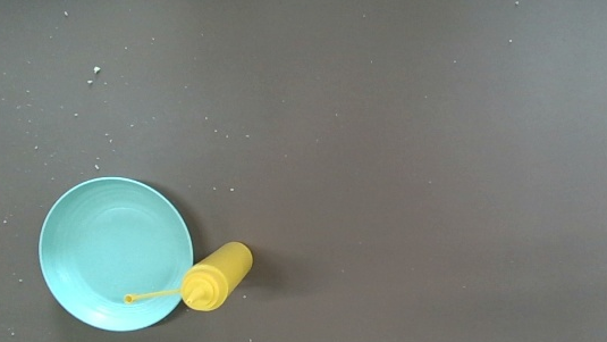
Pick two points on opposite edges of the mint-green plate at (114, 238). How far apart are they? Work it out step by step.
Physical size ≈ 19.6 cm
Edges: (90, 323), (139, 182)
Size in the image = √((139 − 90)² + (323 − 182)²) = 149 px
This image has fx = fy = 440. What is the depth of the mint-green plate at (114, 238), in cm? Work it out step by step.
Depth = focal length × physical size / size in the image = 440 × 19.6 / 149 = 57.9 cm
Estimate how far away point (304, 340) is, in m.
0.585
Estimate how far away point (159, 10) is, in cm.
54.6
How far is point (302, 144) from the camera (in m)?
0.559
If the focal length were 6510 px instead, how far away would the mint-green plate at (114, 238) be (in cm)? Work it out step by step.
Depth = focal length × physical size / size in the image = 6510 × 19.6 / 149 = 856.3 cm
